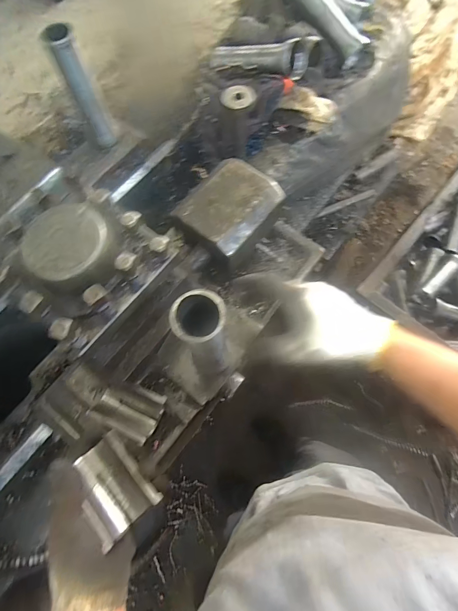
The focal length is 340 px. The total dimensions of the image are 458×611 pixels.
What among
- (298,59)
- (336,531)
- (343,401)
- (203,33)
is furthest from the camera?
(203,33)

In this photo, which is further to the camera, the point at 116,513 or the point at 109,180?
the point at 109,180

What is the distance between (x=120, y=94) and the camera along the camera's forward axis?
1.88 meters

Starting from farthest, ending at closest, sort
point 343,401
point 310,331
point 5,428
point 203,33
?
1. point 203,33
2. point 343,401
3. point 5,428
4. point 310,331

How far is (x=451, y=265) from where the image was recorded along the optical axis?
0.95m

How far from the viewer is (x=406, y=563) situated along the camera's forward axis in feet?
0.70

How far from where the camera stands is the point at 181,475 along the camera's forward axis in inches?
48.16

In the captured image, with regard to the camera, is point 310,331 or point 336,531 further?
point 310,331

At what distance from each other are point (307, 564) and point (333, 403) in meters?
1.16

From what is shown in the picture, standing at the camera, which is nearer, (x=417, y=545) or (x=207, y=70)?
(x=417, y=545)

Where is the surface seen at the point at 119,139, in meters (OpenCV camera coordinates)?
(-0.214, -0.325, 0.656)

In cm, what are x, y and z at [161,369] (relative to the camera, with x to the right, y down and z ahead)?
(-9.9, 9.3, 48.9)

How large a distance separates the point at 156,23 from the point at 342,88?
1800 mm

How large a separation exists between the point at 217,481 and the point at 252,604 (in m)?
1.07

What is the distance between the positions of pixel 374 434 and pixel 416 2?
1.49 metres

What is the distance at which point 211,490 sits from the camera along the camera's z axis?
4.023 feet

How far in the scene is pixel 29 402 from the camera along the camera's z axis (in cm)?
52.0

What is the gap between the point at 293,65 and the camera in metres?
0.61

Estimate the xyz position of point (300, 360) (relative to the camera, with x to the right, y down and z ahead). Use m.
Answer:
(0.071, 0.054, 0.334)

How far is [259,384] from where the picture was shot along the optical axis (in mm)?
1350

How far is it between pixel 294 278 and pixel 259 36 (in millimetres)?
498

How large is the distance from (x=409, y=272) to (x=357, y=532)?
34.50 inches

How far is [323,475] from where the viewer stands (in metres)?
0.56
